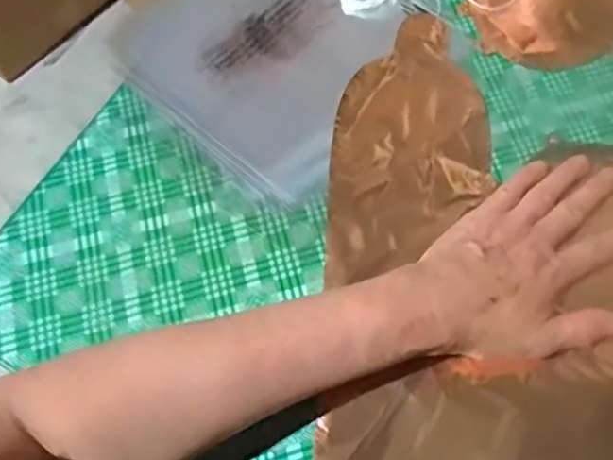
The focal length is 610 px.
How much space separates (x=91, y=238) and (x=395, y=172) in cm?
22.0

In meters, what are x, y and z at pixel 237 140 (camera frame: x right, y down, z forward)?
(-0.050, -0.067, 0.468)

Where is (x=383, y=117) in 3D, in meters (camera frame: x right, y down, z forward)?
(0.059, -0.084, 0.458)

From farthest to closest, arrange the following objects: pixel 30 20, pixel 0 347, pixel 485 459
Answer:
pixel 30 20 > pixel 0 347 > pixel 485 459

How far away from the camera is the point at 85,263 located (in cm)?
43.5

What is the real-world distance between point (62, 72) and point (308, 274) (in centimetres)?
117.1

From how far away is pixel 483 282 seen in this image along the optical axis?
371 mm

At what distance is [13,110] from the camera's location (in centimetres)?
135.9

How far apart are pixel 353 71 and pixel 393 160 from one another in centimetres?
8.4

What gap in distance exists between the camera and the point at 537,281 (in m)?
0.38

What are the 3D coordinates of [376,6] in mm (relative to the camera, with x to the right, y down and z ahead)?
(58, -183, 501)

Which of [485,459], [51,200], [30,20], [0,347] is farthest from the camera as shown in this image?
[30,20]

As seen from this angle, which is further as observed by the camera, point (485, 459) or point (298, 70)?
point (298, 70)

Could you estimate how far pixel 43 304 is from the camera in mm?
426

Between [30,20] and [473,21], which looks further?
[30,20]

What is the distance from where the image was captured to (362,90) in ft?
1.55

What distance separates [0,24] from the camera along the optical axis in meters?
1.35

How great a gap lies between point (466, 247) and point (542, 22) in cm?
23.4

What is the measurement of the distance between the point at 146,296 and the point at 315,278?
113 millimetres

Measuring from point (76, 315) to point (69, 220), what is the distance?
0.07m

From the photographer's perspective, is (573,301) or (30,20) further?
(30,20)

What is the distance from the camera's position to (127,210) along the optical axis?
0.45 m

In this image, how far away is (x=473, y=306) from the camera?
0.36m
